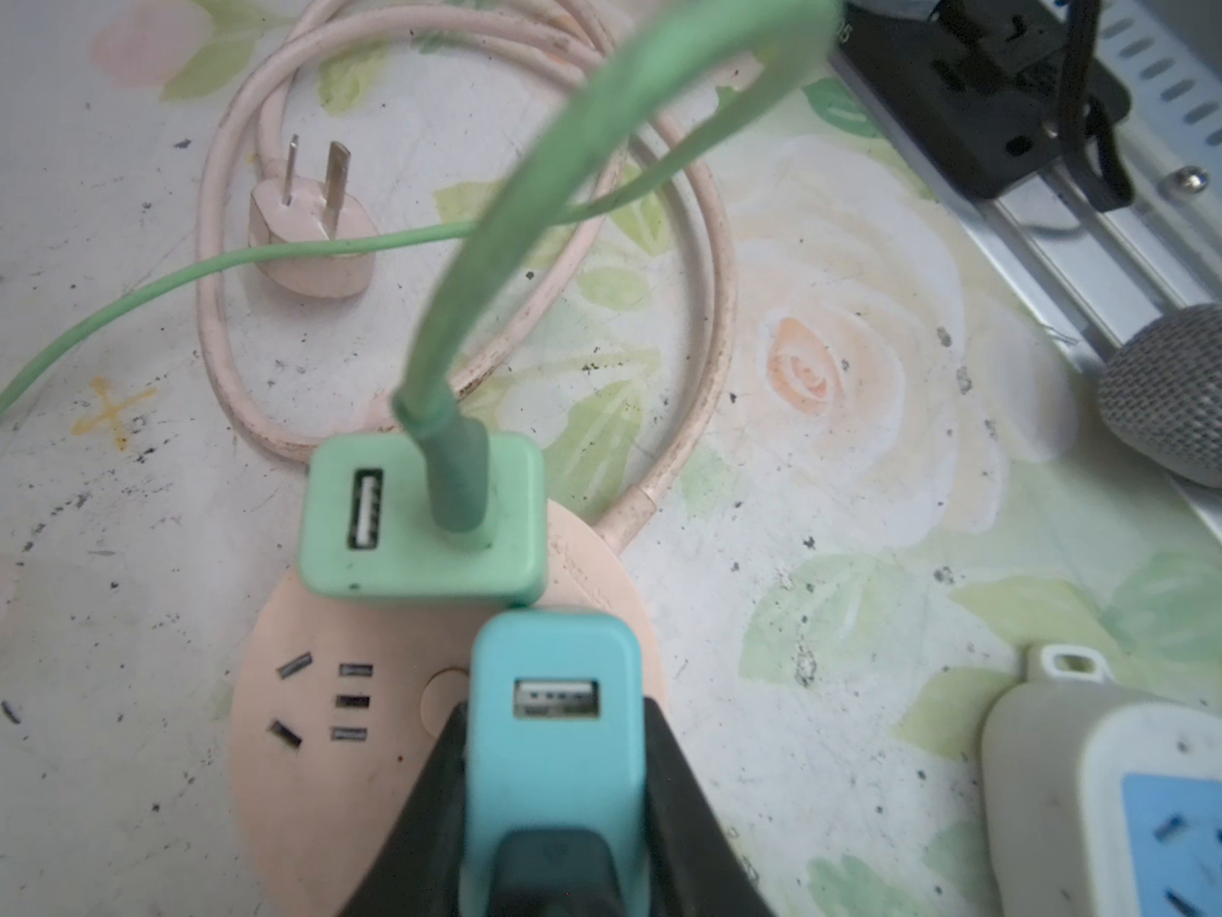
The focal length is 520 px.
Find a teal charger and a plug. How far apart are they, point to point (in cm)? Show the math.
Teal charger: at (555, 708), depth ≈ 7.6 cm
Plug: at (301, 208), depth ≈ 15.5 cm
Offset across the image ≈ 12.8 cm
Depth offset = 15.5 - 7.6 = 7.9 cm
Distance = sqrt(offset across the image^2 + depth offset^2) = sqrt(12.8^2 + 7.9^2) = 15.0 cm
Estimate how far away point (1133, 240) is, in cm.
18.4
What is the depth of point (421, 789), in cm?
7.2
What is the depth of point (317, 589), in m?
0.077
